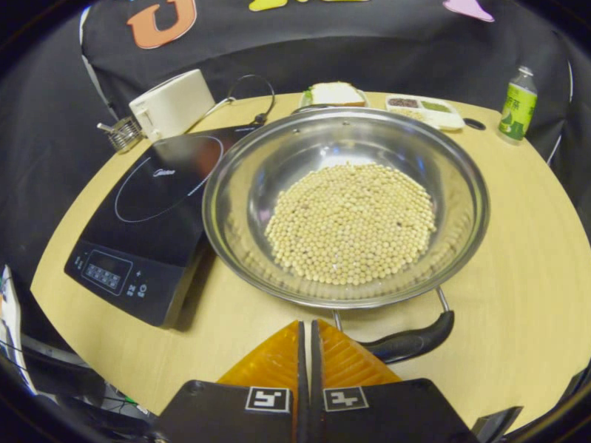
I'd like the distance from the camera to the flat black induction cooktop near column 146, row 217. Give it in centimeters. 25.4 cm
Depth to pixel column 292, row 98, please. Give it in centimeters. 56.4 cm
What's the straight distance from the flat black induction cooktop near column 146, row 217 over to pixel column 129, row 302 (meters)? 0.122 m
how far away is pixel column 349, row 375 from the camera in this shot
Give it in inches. 3.2 in
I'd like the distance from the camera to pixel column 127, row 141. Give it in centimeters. 53.1 cm
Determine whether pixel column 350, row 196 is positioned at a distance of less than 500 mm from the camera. yes
